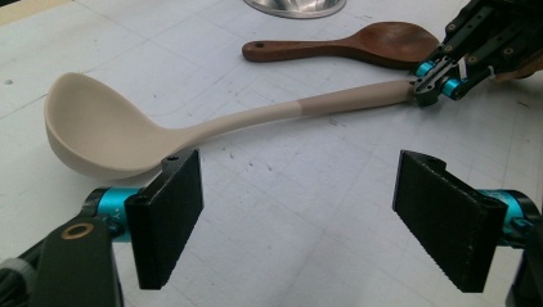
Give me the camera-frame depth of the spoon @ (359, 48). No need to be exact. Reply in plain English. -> Looking through the camera, the spoon @ (359, 48) is about 0.29 m away.
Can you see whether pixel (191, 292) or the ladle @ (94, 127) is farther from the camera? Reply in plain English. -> Comparing pixel (191, 292) with the ladle @ (94, 127), the object at greater depth is the ladle @ (94, 127).
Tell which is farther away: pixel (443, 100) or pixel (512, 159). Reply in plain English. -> Given pixel (443, 100) and pixel (512, 159), the farther one from the lens is pixel (443, 100).
